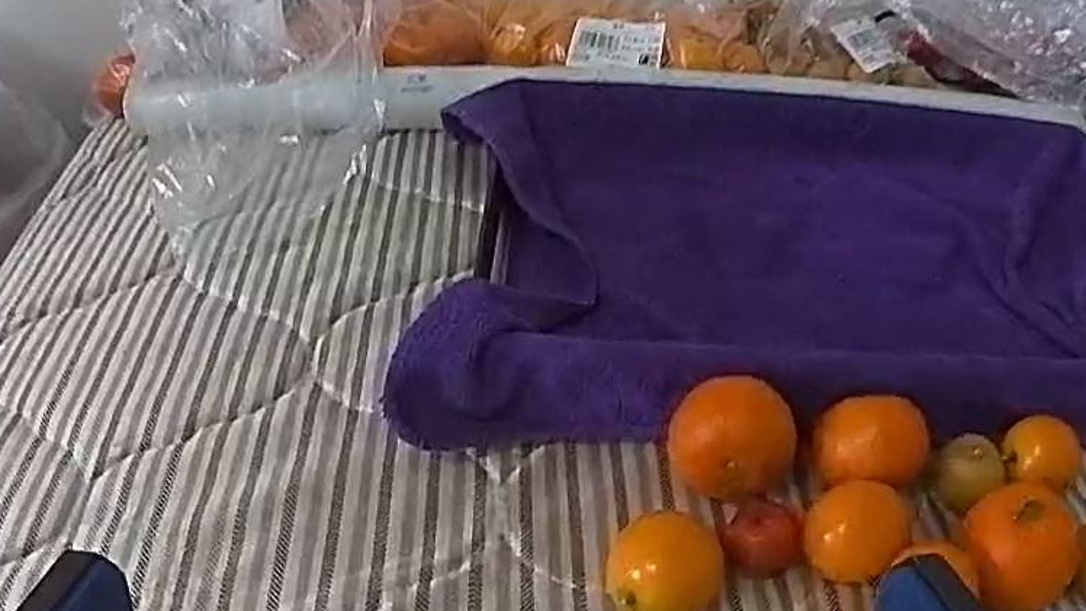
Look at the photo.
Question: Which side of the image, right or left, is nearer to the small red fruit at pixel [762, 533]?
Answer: right

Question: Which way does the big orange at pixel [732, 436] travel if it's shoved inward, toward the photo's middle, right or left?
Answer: left

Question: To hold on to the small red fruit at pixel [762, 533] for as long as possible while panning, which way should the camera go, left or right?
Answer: right

